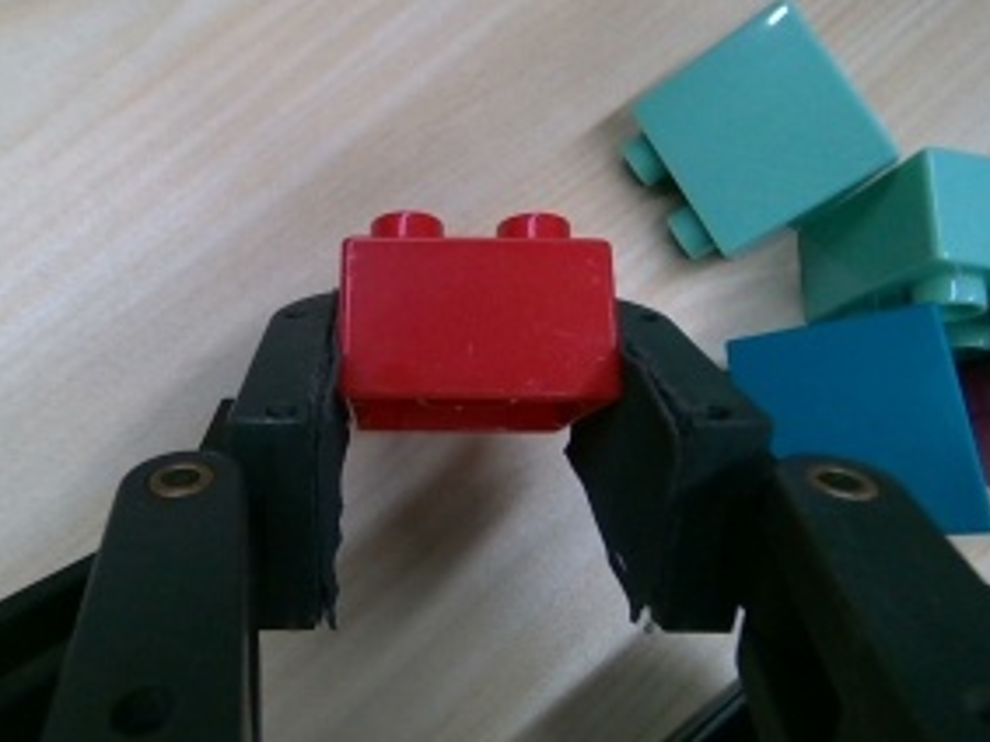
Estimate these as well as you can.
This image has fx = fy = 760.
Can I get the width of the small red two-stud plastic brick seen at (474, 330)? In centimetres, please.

3.2

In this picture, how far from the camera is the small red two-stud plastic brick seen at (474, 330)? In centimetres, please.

8.7

